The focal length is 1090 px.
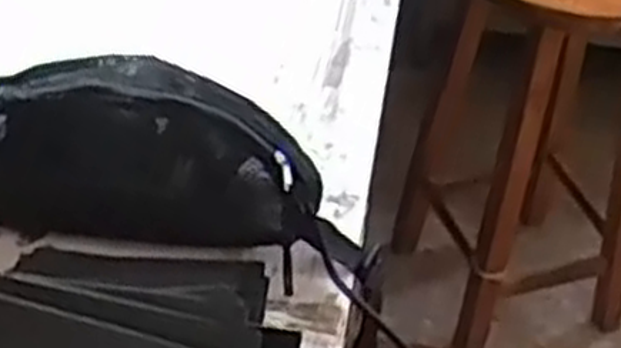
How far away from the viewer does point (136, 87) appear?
71.9 centimetres

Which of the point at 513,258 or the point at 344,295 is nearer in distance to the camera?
the point at 344,295

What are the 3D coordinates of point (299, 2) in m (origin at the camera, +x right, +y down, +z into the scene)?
(-0.010, -0.158, 0.998)

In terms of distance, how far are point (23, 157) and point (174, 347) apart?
21.1cm

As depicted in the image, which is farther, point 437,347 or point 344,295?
point 437,347

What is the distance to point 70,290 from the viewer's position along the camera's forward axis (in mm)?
626

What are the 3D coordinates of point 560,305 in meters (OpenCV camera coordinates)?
(0.410, 0.217, 1.769)

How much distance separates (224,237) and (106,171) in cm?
9.0

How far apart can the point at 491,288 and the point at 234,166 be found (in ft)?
3.077

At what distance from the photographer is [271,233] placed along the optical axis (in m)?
0.735

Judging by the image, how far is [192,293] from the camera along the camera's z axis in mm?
627

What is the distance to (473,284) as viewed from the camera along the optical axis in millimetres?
1598

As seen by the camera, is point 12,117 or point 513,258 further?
point 513,258

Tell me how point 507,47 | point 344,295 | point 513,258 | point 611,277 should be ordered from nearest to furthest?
point 344,295
point 611,277
point 513,258
point 507,47

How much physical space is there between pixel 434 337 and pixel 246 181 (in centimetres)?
105.6

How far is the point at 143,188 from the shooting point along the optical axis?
2.440 feet

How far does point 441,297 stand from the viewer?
5.737ft

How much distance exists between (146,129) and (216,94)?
0.062 metres

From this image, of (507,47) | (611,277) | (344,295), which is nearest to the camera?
(344,295)

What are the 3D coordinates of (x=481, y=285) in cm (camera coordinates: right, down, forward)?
(25.1, 16.4, 158.5)

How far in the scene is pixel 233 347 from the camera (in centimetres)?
61.0

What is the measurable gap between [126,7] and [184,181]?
0.997 feet

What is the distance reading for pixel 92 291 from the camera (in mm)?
627
